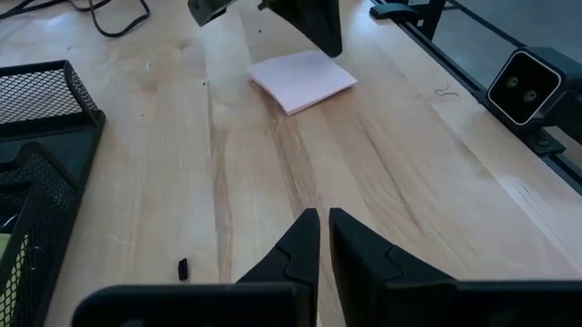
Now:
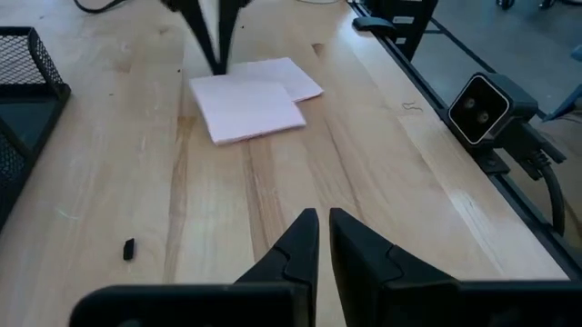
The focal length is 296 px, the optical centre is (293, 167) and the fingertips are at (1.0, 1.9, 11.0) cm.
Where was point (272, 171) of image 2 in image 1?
[311, 175]
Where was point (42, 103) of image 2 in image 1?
[81, 131]
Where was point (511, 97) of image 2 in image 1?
[563, 70]
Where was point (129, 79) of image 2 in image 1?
[157, 98]
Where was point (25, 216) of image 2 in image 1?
[81, 246]
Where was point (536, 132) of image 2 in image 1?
out of view
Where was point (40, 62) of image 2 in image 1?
[76, 92]
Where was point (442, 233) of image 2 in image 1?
[501, 224]
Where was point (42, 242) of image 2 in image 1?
[100, 270]
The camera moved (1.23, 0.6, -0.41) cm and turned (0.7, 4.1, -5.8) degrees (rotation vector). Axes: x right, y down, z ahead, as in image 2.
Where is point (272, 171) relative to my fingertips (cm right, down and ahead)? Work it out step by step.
Same point in image 1: (311, 175)
Lens distortion: small
Corrected for the turn = (311, 175) rotated by (-0.7, -4.1, 5.8) degrees = (289, 179)
Disparity in x = 289 - 272 = 17 px
Pixels from centre = 289 - 293 = -4 px
Depth = (focal length · move right - pixels from centre · move ahead) / disparity = (296 · 1.23 - (-4) · (-0.41)) / 17 = (364.08 - 1.64) / 17 = 362.44 / 17 = 21.3 cm
Right of the camera = (x - centre x) · depth / focal length = (272 - 293) · 21.3 / 296 = -1.5 cm
Down from the camera = (y - centre y) · depth / focal length = (171 - 167) · 21.3 / 296 = 0.3 cm
Offset = (right, down, depth) - fingertips = (-1.5, 0.3, 21.3) - (1.0, 1.9, 11.0) = (-2.5, -1.6, 10.3) cm
Between the fingers? no
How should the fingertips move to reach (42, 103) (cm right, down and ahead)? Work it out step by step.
Same point in image 1: (81, 131)
Lens distortion: small, but the shift is too small to rely on once the turn is undone
Depth ≈ 22.4 cm
Right of the camera ≈ -19.3 cm
Down from the camera ≈ -4.9 cm
Offset = (right, down, depth) - fingertips = (-19.3, -4.9, 22.4) - (1.0, 1.9, 11.0) = (-20.3, -6.8, 11.4) cm
Between the fingers? no
